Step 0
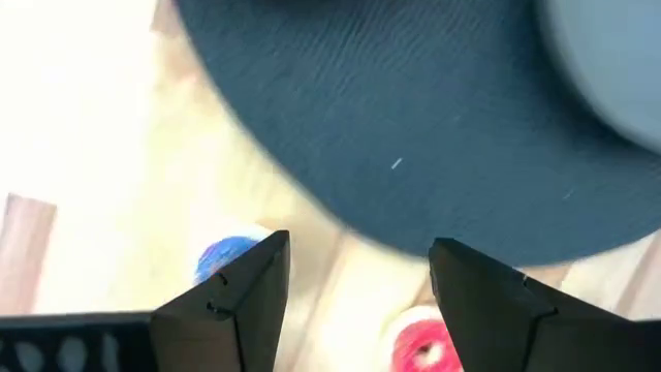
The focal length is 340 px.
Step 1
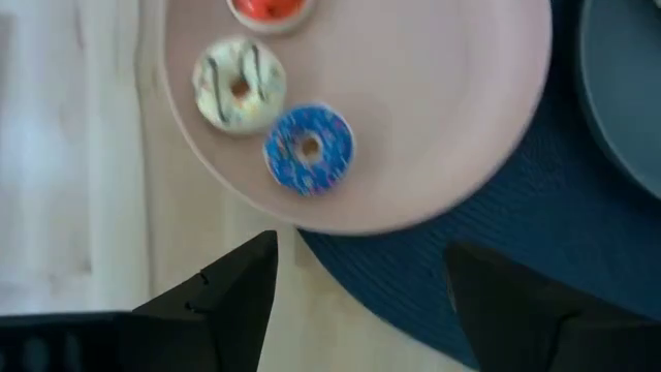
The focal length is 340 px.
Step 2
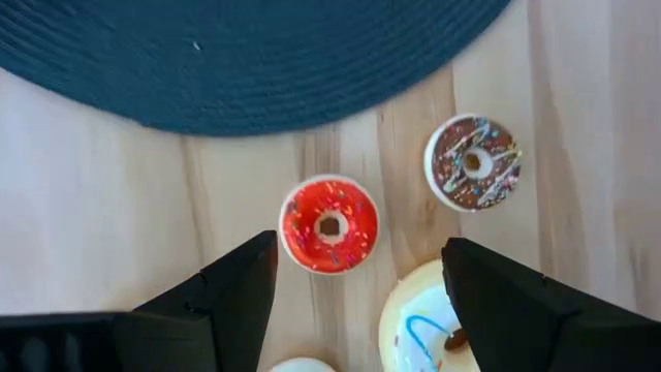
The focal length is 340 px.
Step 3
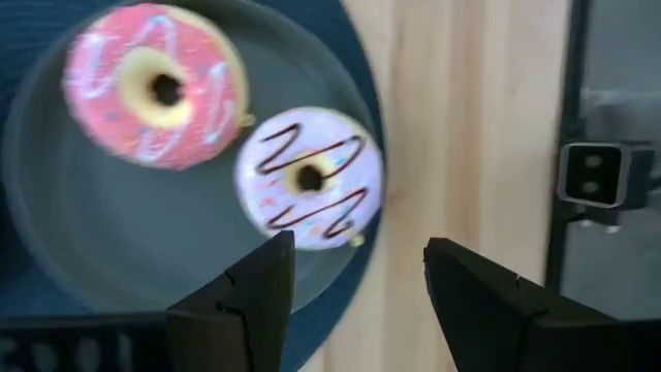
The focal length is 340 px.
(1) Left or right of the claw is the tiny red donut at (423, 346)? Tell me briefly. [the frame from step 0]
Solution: From what I can see, right.
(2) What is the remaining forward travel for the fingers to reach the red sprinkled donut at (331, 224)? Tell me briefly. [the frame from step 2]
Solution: Approximately 2.2 in.
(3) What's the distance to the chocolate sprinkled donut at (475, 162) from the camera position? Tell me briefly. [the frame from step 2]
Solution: Roughly 6.7 in.
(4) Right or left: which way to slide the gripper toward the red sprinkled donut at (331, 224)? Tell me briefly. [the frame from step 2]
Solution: I'm going with left.
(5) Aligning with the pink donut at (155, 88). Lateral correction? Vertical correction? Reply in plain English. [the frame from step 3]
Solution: 3.9 in to the left and 1.8 in up to line up with the pink donut at (155, 88).
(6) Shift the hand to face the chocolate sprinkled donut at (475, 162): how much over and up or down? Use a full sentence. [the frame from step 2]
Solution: Move 2.4 in to the right and 0.4 in up to align with the chocolate sprinkled donut at (475, 162).
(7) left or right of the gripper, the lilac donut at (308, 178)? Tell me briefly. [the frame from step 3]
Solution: The answer is left.
